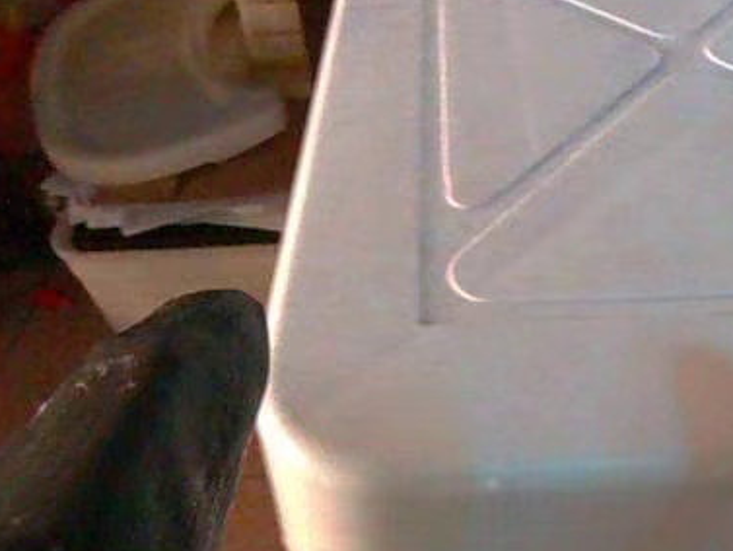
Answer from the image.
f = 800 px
Is the point at column 376, row 150 further back in the scene than the point at column 249, row 4? Write 1 for yes and 0 for no.
0

Straight-line distance, the point at column 146, row 365 to the point at column 376, row 150?
4.4 inches

How distant is the point at column 249, row 4 from the point at column 485, row 219?
32.8 inches

Say the depth of the point at column 485, row 219.
6.2 inches

Tell me the distance between the camera and the point at column 354, row 209.
6.5 inches

How much farther than the point at column 146, row 365 is the point at column 623, row 448 from the camera?
1.3 inches

How much distance lies between the point at column 156, row 413 and the point at column 623, row 448, point to point?
2.7 inches

